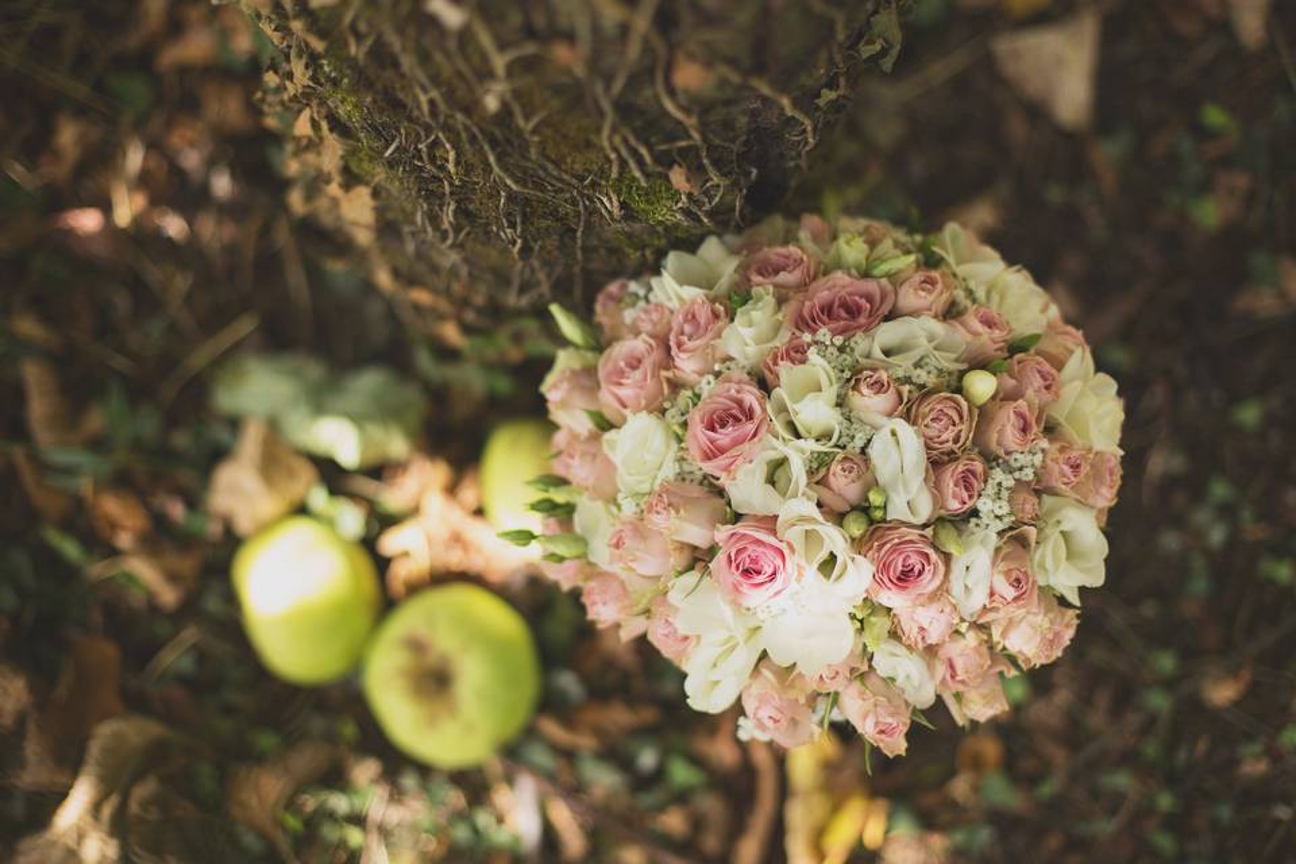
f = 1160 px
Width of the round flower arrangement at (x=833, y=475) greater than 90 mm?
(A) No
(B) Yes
B
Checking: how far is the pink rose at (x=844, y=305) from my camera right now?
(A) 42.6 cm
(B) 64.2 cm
A
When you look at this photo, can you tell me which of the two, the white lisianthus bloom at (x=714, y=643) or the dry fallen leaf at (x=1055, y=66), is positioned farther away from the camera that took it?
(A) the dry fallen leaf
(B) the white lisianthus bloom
A
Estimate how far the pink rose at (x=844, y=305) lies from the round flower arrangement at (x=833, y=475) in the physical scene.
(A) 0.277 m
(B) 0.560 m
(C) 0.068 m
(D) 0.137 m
C
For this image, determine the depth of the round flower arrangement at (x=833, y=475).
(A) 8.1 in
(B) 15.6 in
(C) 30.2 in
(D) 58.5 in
B
